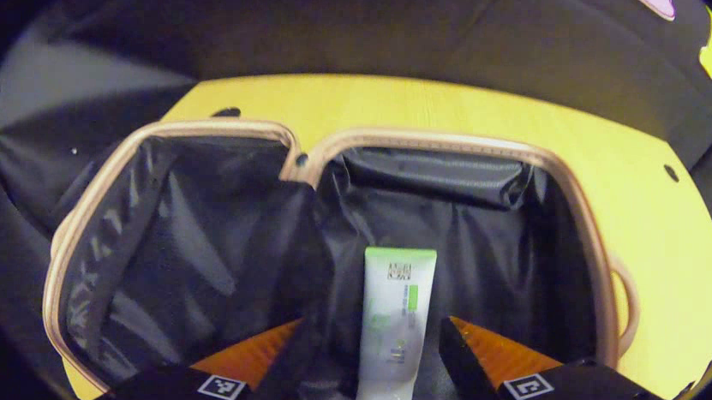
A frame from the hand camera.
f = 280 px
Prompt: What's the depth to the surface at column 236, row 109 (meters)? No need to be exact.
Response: around 0.39 m

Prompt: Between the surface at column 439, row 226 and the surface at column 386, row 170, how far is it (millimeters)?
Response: around 76 mm

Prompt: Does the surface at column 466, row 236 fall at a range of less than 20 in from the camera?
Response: yes

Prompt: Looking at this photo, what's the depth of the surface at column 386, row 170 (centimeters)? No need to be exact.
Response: around 24 cm

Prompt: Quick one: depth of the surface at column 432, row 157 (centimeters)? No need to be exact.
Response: around 24 cm

